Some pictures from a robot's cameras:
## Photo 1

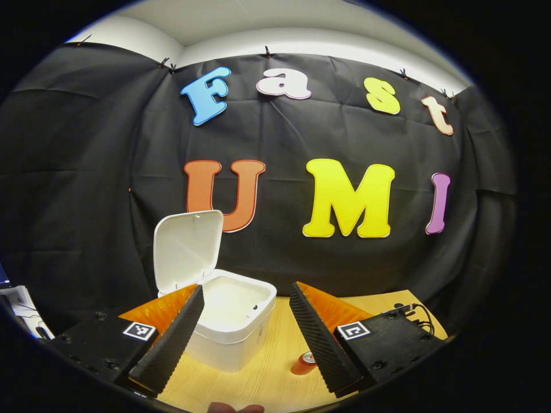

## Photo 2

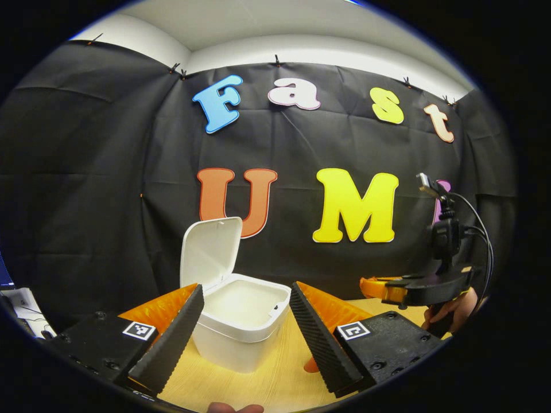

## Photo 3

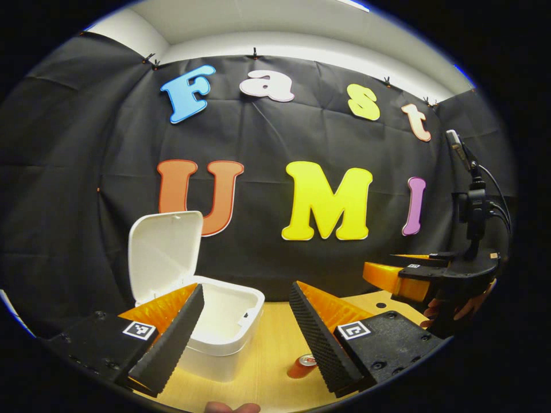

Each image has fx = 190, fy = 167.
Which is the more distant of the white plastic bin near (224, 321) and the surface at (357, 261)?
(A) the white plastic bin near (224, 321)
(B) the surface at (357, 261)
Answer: B
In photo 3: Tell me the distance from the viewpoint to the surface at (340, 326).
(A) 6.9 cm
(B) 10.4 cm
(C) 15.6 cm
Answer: A
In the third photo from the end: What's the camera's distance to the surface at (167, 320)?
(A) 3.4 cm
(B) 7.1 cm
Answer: B
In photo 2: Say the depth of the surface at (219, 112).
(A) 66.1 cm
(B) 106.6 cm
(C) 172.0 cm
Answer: A
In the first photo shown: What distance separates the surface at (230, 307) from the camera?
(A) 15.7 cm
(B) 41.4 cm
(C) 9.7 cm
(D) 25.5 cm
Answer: B
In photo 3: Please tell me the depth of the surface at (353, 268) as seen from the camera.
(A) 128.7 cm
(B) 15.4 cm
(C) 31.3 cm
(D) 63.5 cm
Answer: D
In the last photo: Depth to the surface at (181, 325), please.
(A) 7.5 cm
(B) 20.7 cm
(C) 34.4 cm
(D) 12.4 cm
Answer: A
